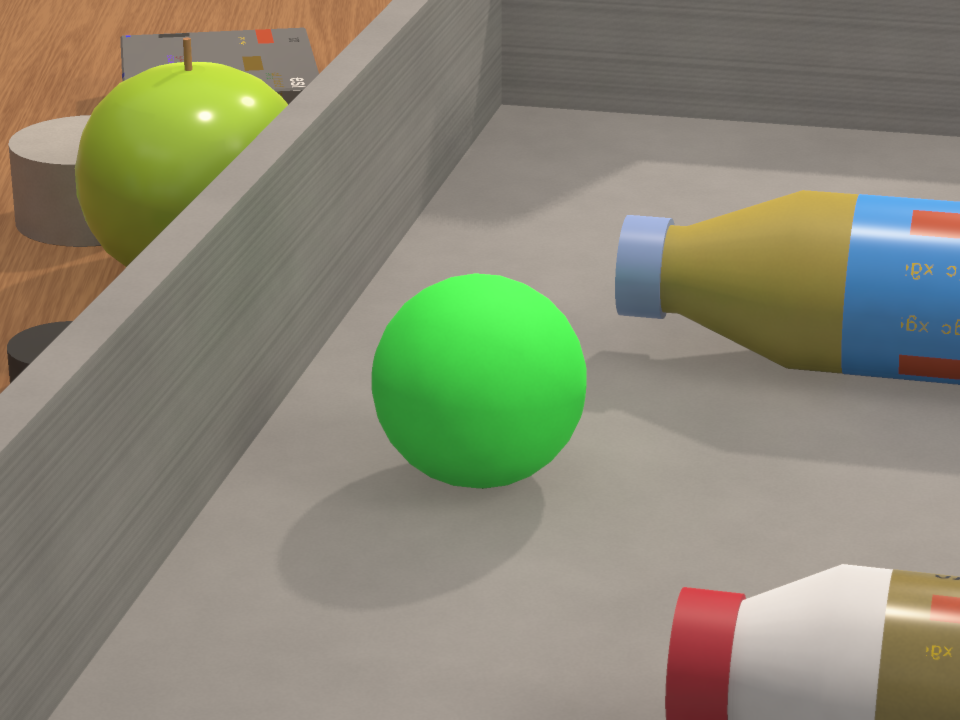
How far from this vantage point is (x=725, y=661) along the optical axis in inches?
19.78

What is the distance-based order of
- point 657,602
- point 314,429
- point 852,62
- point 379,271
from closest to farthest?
point 657,602 → point 314,429 → point 379,271 → point 852,62

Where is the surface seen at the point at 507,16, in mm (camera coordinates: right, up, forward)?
(11, 132, 931)

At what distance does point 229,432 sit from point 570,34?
32.9 centimetres

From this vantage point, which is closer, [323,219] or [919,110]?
[323,219]

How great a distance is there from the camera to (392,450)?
66.5 centimetres

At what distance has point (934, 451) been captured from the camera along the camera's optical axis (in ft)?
2.178

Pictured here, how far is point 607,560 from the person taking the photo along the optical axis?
608 millimetres

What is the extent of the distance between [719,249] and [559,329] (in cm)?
8.9

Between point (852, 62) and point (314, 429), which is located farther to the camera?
point (852, 62)

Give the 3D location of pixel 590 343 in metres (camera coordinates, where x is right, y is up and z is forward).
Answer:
(0.033, 0.005, 0.732)

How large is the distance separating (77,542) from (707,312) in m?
0.227

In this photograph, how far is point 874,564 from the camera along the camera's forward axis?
60.5 centimetres

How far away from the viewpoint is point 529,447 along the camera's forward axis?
0.621m

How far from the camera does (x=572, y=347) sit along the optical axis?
2.058 ft

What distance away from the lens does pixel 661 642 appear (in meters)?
0.571

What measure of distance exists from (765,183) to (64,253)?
248mm
